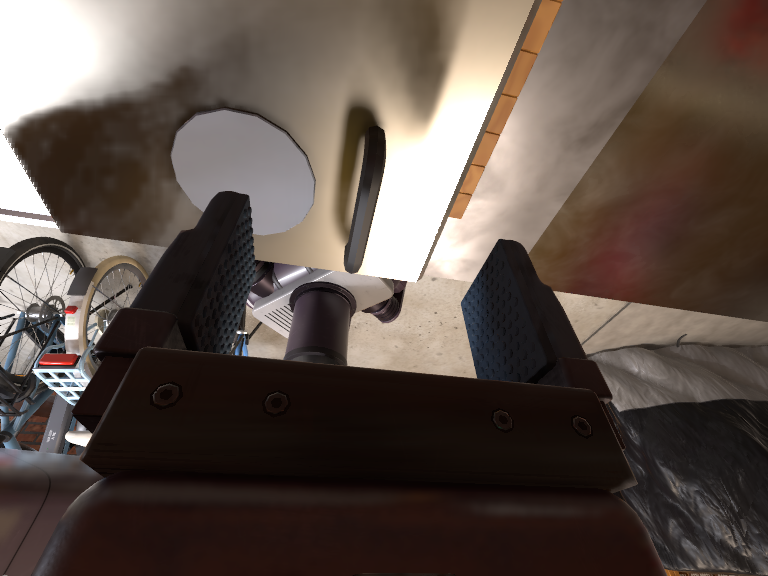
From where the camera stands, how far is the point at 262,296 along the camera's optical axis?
1.038m

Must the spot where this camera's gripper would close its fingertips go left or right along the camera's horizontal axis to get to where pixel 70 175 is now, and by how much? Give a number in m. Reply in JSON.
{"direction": "left", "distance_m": 0.154}

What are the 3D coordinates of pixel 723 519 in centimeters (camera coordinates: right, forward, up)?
(161.8, 162.5, -110.3)

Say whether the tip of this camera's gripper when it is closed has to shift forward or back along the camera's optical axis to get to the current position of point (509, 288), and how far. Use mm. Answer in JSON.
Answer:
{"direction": "back", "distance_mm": 18}

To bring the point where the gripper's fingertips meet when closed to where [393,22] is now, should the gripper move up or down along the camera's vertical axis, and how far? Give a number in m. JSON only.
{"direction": "up", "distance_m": 0.089}

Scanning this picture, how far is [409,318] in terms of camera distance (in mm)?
2057

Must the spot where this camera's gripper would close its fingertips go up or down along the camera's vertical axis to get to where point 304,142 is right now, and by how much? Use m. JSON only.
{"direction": "up", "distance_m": 0.057}

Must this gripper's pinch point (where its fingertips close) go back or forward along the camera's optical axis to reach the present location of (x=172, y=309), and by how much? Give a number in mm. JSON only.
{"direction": "back", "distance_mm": 56}

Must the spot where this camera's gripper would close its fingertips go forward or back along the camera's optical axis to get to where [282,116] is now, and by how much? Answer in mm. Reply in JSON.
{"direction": "forward", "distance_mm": 23}

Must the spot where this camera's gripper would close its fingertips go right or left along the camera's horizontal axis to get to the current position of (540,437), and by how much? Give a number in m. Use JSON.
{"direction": "right", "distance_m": 0.035}

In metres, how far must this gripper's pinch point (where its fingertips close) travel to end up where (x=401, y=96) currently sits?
0.075

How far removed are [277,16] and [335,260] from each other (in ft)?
0.408

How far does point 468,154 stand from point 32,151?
21.0 cm

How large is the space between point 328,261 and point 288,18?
124 millimetres

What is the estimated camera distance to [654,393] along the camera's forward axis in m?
2.043

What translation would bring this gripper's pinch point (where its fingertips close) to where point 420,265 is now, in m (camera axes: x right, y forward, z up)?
(0.029, 0.093, 0.003)

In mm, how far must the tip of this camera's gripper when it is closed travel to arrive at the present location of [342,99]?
74

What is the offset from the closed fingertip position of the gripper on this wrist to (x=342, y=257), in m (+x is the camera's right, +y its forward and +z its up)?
(-0.022, 0.086, 0.008)

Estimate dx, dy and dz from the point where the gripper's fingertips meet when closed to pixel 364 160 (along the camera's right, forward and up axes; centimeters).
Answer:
(-0.4, 1.7, 4.3)

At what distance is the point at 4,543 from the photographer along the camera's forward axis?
0.729 feet
